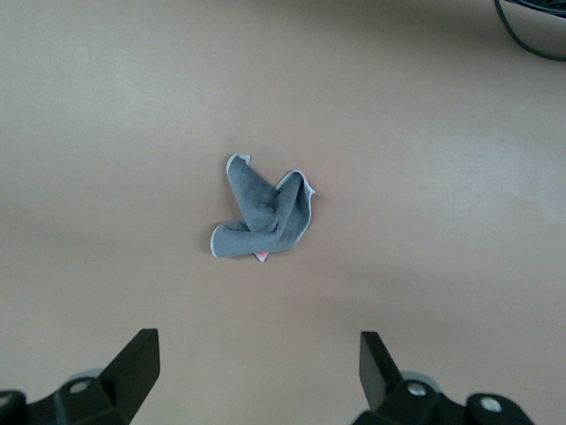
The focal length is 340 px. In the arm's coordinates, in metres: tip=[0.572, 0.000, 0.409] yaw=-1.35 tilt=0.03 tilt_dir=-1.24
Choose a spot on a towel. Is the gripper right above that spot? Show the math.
Towel: at (263, 217)
Spot straight below the gripper: (269, 227)
Offset right in the picture ~ -0.009 m
Offset up in the picture ~ 0.014 m
Picture right, in the arm's axes = (cos(yaw), sin(yaw)) = (cos(-1.35), sin(-1.35)) = (0.219, -0.976)
Picture up, in the arm's axes = (-sin(yaw), cos(yaw)) = (0.976, 0.219)
Move = offset right * picture right + offset up * picture up = -0.009 * (0.219, -0.976) + 0.014 * (0.976, 0.219) = (0.012, 0.012) m
Target = tip + move = (0.572, 0.000) + (0.012, 0.012) = (0.584, 0.012) m
Distance to move = sqrt(0.012**2 + 0.012**2) = 0.017 m
Lined up (within 0.02 m)? 0.017 < 0.02, so yes
